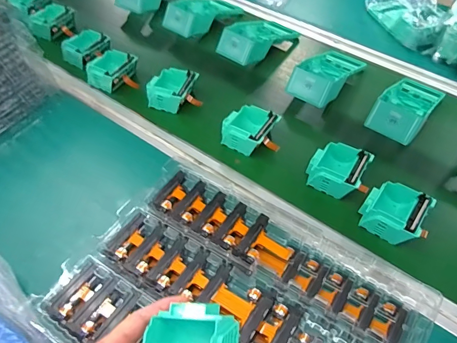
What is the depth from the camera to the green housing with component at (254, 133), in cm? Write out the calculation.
Opposite edges: (222, 121), (279, 121)
Physical size parallel to the image plane: about 9.1 cm
Size in pixels = 279 - 222 = 57 px
Focal length: about 360 px
Distance = focal length * physical size / size in pixels = 360 * 9.1 / 57 = 57.5 cm
